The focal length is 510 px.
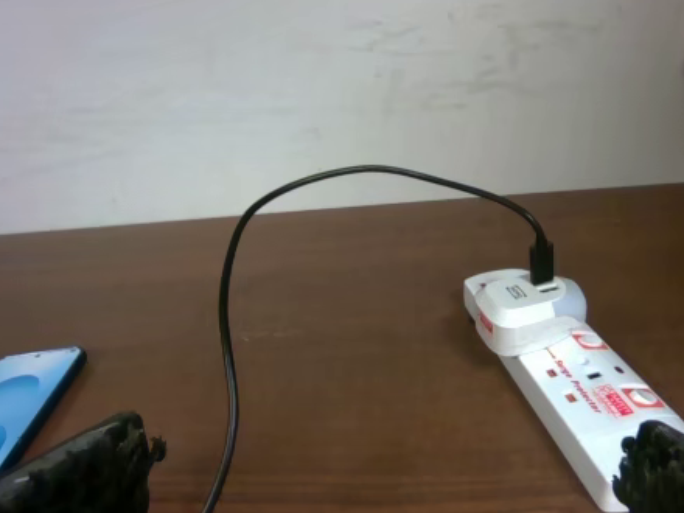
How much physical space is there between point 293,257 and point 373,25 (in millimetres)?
254

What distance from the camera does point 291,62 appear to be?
55.1cm

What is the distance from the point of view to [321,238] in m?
0.557

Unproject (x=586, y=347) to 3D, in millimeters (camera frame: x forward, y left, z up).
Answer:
(312, -159, -59)

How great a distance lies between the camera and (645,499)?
84 millimetres

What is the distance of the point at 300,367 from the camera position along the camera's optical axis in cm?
37.7

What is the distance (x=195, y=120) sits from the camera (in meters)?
0.593

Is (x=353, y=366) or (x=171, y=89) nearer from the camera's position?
(x=353, y=366)

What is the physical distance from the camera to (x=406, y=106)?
56.0cm

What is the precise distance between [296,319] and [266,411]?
0.102m

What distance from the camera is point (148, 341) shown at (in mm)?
436

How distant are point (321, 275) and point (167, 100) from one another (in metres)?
0.278

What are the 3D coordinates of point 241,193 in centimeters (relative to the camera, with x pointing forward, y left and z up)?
(63.3, 12.0, 7.7)

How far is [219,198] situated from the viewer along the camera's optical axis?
639mm

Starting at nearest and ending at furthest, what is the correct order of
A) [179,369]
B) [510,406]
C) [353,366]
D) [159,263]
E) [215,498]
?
[215,498]
[510,406]
[353,366]
[179,369]
[159,263]

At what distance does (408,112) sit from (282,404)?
35.8 cm

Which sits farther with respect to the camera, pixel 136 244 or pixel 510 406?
pixel 136 244

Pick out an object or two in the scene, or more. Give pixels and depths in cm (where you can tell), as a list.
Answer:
- cable (226, 303)
- strip (594, 398): 27.2 cm
- adapter (526, 296): 31.3 cm
